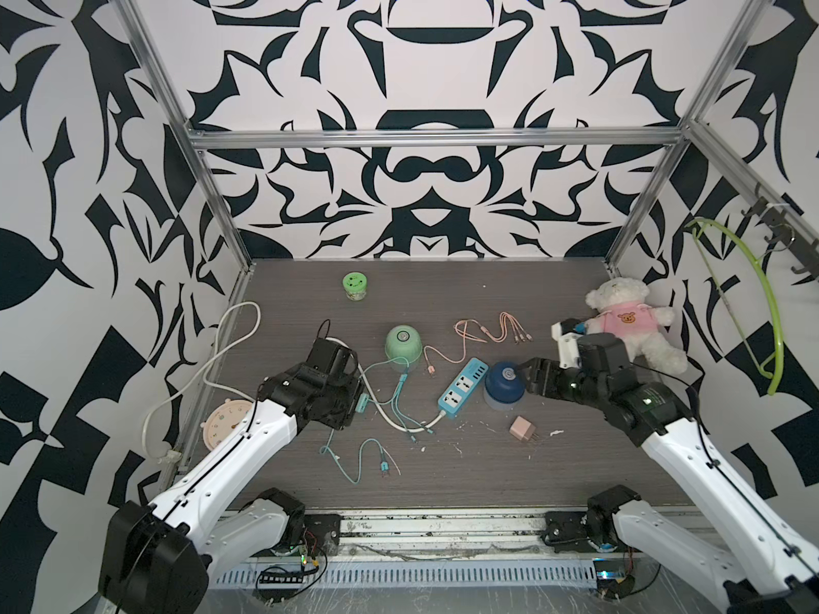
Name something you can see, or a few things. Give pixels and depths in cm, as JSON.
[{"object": "green lidded round tin", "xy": [355, 284], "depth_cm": 109.9}, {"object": "pink charger plug cube", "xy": [522, 429], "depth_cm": 86.5}]
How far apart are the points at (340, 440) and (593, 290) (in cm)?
80.0
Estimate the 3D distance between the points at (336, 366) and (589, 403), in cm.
41.4
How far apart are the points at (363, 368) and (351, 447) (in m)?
0.19
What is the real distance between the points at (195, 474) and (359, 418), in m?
0.48
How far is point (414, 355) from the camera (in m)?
0.91
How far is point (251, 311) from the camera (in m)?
1.07
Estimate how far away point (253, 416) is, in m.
0.51
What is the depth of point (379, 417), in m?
0.90
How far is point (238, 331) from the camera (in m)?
1.06
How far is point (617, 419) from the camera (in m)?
0.54
